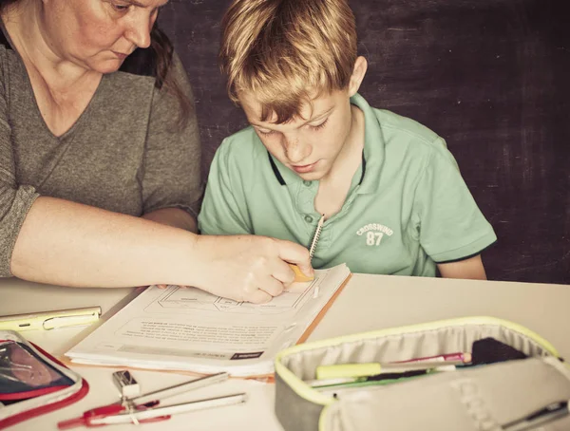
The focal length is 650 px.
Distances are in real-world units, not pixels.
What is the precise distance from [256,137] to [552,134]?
880mm

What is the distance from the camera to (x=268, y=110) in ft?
3.57

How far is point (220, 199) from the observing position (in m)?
1.42

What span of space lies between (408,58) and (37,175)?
3.37 ft

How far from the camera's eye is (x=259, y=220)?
54.7 inches

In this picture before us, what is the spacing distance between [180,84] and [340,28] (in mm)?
429

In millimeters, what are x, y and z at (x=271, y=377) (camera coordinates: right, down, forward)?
(-16, 185, 741)

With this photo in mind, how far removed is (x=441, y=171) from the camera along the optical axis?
4.14ft

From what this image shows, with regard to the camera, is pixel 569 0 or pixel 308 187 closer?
pixel 308 187

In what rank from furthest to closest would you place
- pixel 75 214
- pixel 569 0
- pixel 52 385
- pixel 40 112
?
pixel 569 0, pixel 40 112, pixel 75 214, pixel 52 385

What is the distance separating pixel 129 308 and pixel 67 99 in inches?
23.0

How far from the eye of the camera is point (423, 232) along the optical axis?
1.29m

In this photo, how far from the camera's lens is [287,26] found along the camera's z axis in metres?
1.12

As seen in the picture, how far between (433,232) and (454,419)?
0.73 m

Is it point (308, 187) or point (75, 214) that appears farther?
point (308, 187)

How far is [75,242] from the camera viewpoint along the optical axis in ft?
3.12

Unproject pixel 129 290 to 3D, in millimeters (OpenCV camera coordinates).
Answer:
(-251, 121, 1049)

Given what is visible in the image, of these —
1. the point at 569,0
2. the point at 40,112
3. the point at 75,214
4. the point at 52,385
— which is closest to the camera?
the point at 52,385

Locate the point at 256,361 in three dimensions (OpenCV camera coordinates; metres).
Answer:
(-0.03, 0.17, 0.75)

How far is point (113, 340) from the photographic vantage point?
0.84 m

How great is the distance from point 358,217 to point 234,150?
316 millimetres

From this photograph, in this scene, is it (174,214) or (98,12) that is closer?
(98,12)

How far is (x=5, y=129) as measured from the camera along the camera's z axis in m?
1.17
